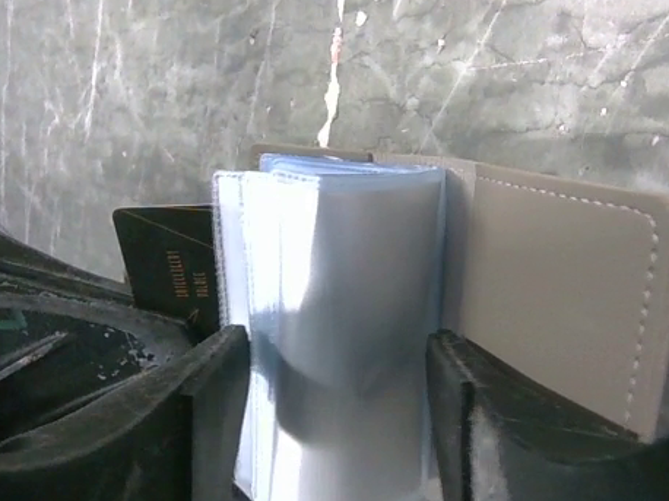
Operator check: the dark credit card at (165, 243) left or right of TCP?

left

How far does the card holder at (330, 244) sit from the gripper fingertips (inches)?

1.3 inches

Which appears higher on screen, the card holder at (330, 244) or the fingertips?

the card holder at (330, 244)

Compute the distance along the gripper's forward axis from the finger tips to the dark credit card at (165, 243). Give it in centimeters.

2.1 centimeters

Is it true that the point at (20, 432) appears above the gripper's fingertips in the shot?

no

